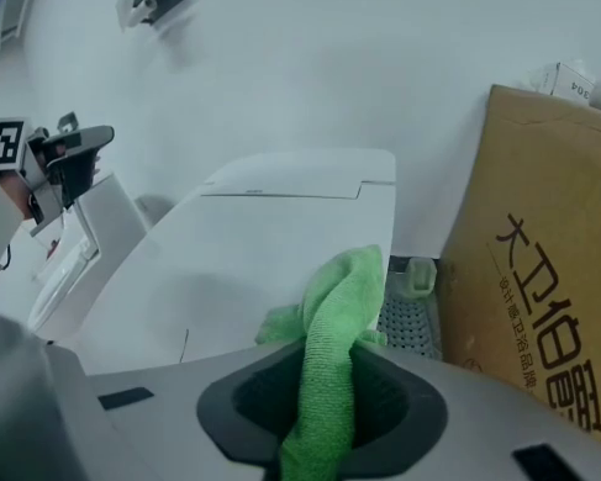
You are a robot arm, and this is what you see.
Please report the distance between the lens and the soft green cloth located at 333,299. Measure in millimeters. 102mm.
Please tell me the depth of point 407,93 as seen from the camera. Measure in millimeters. 335mm.
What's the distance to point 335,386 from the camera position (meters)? 0.081m.
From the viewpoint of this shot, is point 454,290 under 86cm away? Yes.
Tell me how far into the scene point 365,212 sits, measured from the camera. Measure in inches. 8.6in.
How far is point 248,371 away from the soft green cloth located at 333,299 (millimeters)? 58mm.
